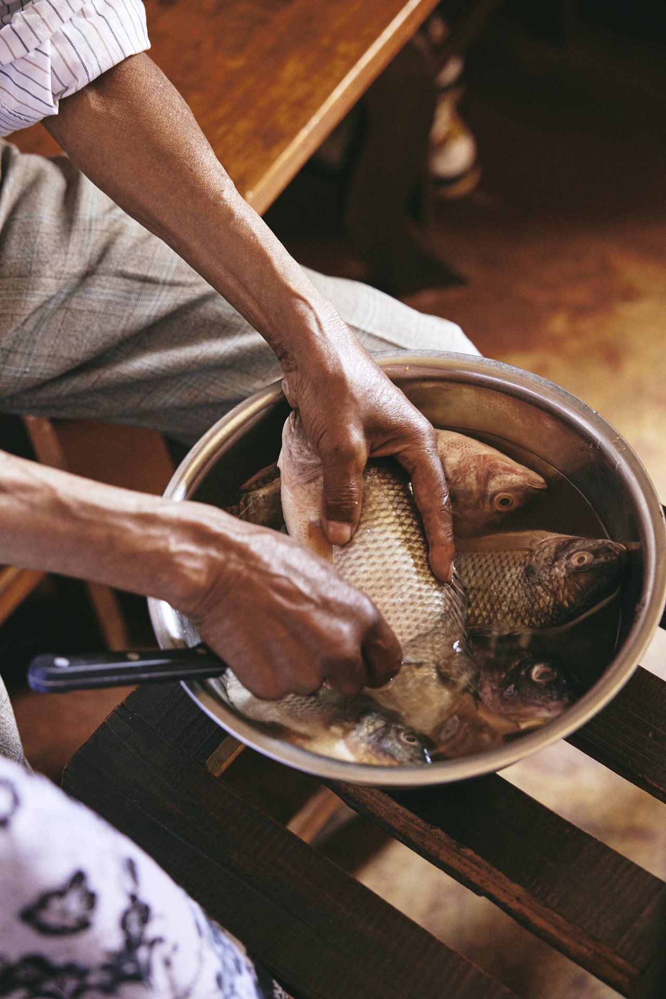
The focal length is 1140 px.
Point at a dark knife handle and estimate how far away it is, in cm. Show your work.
Pixel: (122, 668)
Endpoints: (28, 674), (223, 662)
Size in the image = √((223 − 28)² + (674 − 662)²) = 195 px
Physical size ≈ 11.5 cm
Distance from the camera = focal length × physical size ÷ size in the image = 1140 × 11.5 ÷ 195 = 67.2 cm
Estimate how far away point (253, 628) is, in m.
0.692
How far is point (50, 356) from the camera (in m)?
0.938
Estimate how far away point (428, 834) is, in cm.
75.1
